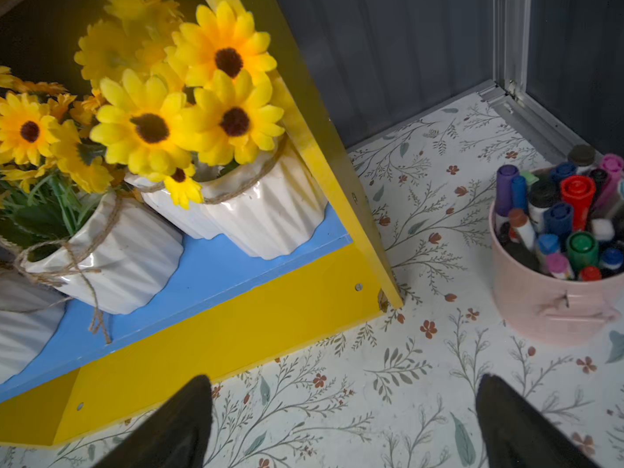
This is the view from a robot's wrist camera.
**Question:** Which of the pink pen cup or the end pot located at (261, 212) is nearest the gripper's fingertips? Reply in plain English.
**Answer:** the end pot

**Question:** Tell me which way, left or right, the TCP should go for the overhanging flowers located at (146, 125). Reply in plain English.
**Answer:** Left, that's it.

**Question:** From the gripper's perspective, how far above or below its aim is the overhanging flowers? Reply in plain English.
**Answer:** Should be 68mm up.

